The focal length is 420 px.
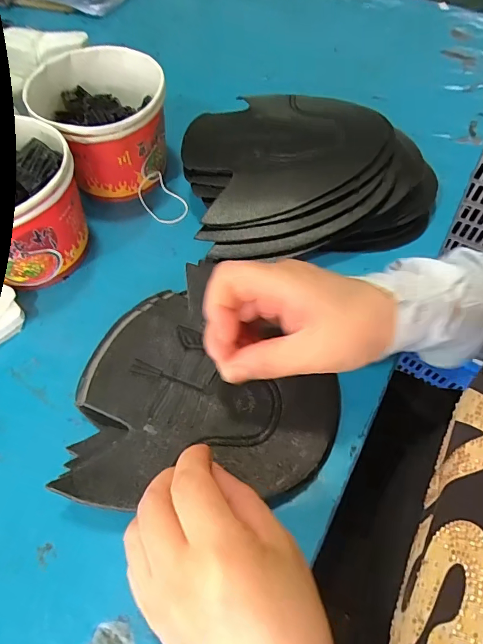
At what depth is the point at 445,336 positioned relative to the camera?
0.26m

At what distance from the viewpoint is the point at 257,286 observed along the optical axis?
0.759 ft

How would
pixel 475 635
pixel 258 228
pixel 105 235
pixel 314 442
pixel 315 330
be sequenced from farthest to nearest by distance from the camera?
1. pixel 105 235
2. pixel 258 228
3. pixel 314 442
4. pixel 315 330
5. pixel 475 635

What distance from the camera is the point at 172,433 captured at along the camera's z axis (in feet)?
0.91

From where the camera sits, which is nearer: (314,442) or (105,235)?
(314,442)

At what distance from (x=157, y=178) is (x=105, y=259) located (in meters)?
0.10

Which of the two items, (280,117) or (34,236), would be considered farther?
(280,117)

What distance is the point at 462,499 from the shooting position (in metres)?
0.19

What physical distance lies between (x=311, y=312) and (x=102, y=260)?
8.98 inches

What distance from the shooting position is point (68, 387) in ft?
1.04

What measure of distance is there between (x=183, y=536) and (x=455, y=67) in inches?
24.68

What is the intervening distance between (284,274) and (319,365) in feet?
0.19

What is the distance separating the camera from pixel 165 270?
38.4 cm

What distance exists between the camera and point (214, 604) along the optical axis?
0.18m

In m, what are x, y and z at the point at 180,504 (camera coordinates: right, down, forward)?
(-0.029, 0.087, 0.200)

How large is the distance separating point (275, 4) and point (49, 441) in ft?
2.24

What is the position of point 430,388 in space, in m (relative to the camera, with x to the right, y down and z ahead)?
(0.188, 0.066, 0.418)

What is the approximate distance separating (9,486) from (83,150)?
0.870 ft

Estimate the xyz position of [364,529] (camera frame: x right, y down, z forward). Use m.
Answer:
(0.100, 0.170, 0.342)

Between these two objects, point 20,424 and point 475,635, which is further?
point 20,424

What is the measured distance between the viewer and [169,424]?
0.28m

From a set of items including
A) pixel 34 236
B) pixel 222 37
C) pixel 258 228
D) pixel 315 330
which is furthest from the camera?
pixel 222 37

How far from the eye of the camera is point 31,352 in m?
0.33
